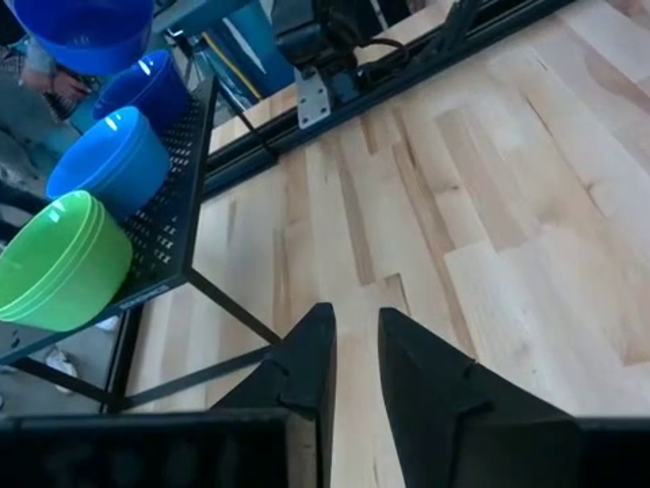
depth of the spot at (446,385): 7 cm
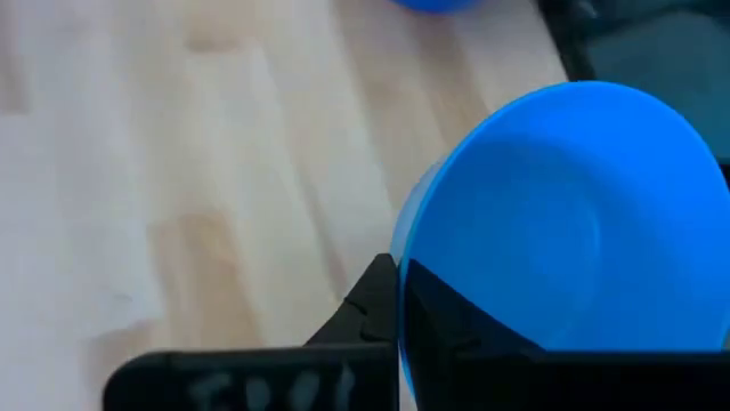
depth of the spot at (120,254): 19 cm
